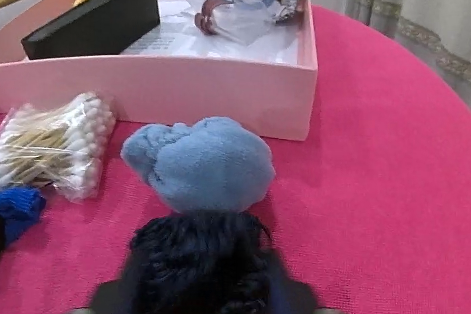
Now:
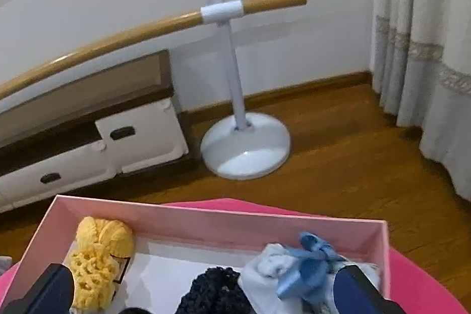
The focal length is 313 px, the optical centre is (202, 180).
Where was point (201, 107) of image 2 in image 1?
hidden
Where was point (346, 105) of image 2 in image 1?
hidden
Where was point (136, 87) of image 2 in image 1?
hidden
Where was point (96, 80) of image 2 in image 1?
hidden
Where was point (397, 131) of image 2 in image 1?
hidden
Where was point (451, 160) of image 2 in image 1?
hidden
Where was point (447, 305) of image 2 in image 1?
[366, 29]
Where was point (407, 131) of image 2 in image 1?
hidden
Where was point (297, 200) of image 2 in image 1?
hidden
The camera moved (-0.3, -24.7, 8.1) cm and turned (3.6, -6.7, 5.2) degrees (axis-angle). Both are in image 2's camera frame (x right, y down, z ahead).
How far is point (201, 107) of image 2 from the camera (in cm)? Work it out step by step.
In image 1: hidden, so can't triangulate
Estimated depth ~ 145.2 cm
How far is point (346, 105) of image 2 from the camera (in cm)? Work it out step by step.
In image 1: hidden, so can't triangulate
Estimated depth ~ 138.8 cm
